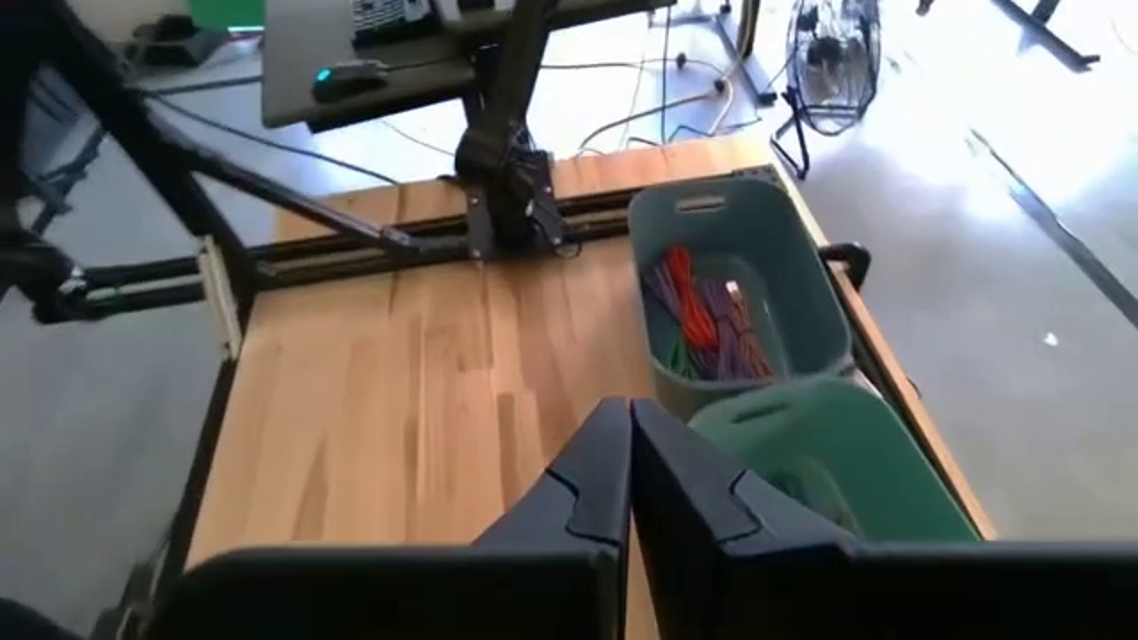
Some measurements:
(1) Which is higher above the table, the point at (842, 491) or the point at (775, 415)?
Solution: point at (775, 415)
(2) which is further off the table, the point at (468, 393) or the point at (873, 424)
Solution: point at (873, 424)
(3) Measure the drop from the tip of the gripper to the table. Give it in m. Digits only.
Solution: 0.478
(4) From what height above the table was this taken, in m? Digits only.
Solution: 0.577
